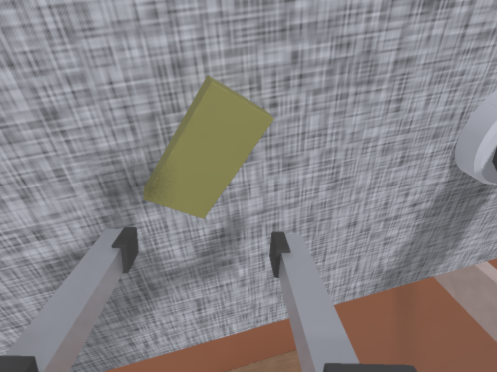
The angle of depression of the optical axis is 51°.
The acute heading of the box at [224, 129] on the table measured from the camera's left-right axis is 55°.
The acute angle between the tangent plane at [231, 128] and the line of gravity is 90°.
